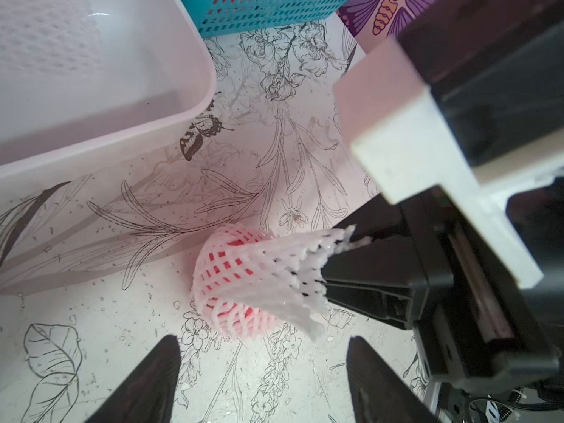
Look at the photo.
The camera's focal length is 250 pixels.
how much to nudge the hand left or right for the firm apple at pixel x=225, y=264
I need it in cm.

2.4 centimeters left.

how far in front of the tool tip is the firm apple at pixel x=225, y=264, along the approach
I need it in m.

Approx. 0.061 meters.

